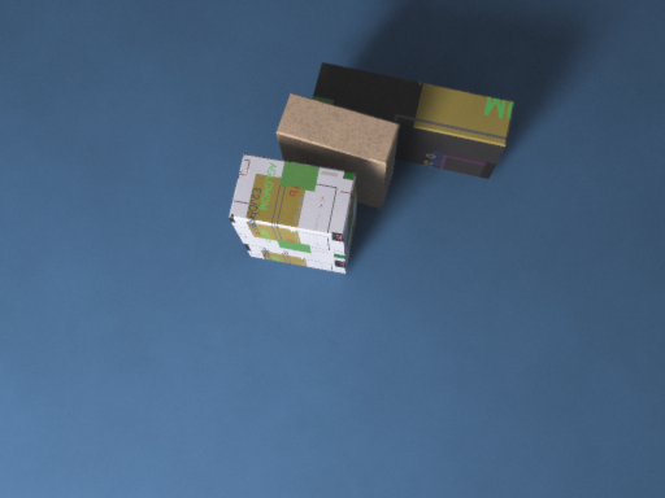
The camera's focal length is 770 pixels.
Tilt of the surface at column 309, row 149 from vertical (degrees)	0
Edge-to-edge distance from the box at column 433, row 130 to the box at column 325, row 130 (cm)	0.5
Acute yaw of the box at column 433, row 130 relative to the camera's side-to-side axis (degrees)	14
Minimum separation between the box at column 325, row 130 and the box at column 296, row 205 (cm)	0.9
